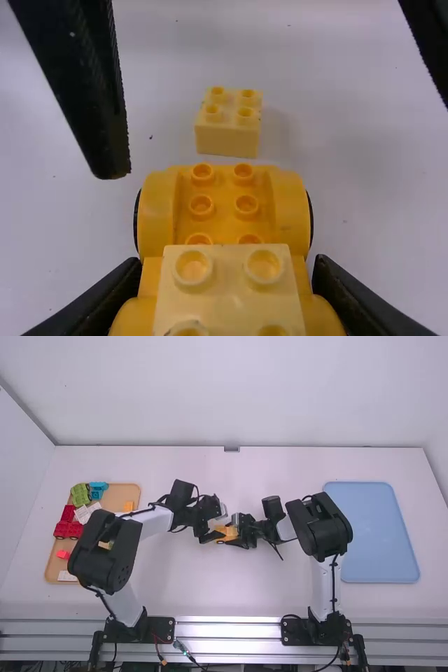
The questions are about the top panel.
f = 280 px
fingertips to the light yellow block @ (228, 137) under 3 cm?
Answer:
No.
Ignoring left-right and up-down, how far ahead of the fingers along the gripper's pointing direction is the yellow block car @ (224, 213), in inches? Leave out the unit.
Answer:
0.4
